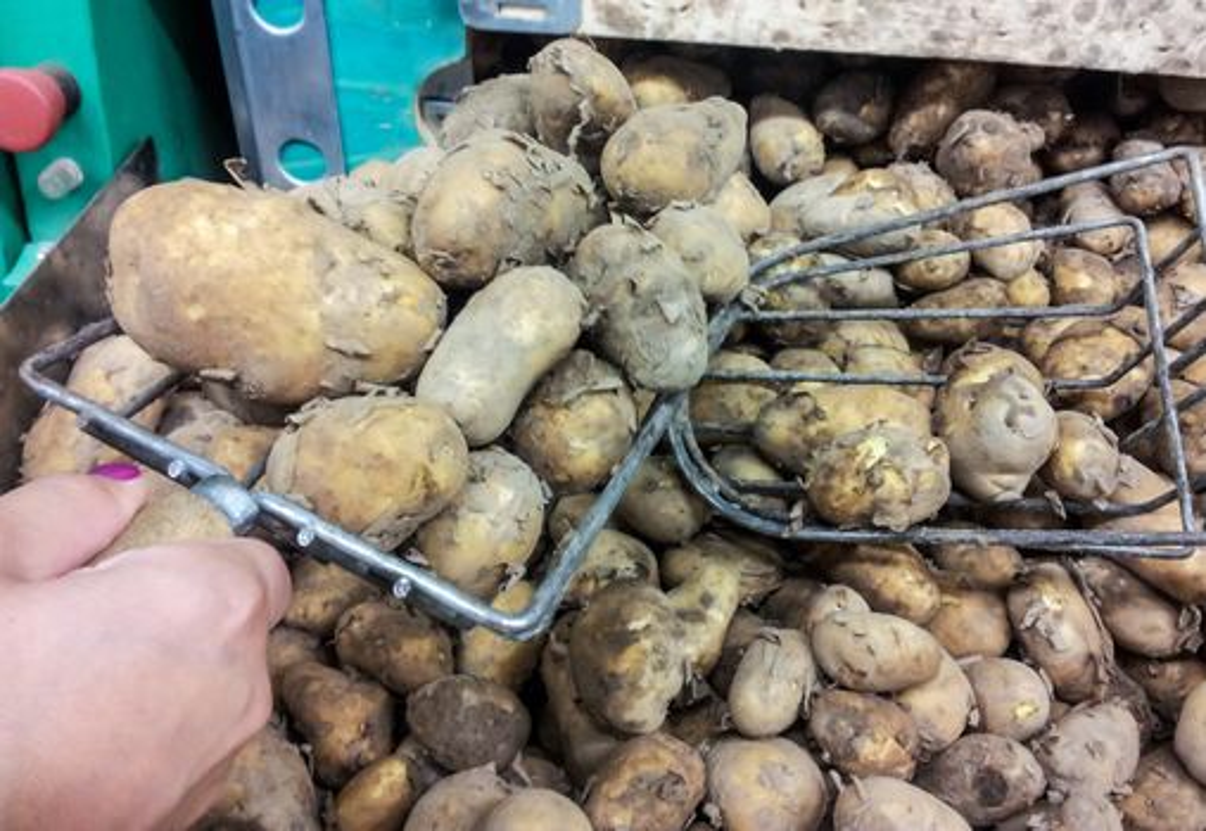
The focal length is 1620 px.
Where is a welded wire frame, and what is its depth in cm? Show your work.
Location: (319, 528)
Edge pixels: (24, 381), (575, 571)
Span in pixels = sqrt((575 - 24)^2 + (571 - 381)^2) = 583 px
Actual span: about 18.7 cm
Depth = focal length * actual span / span in pixels = 1620 * 18.7 / 583 = 52.0 cm
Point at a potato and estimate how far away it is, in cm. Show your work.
Location: (267, 293)
Edge pixels: (110, 248), (433, 340)
Span in pixels = sqrt((433 - 110)^2 + (340 - 248)^2) = 336 px
Actual span: about 12.2 cm
Depth = focal length * actual span / span in pixels = 1620 * 12.2 / 336 = 58.8 cm
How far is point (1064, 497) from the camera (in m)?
0.743
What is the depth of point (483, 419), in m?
0.594
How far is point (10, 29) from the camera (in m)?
0.784
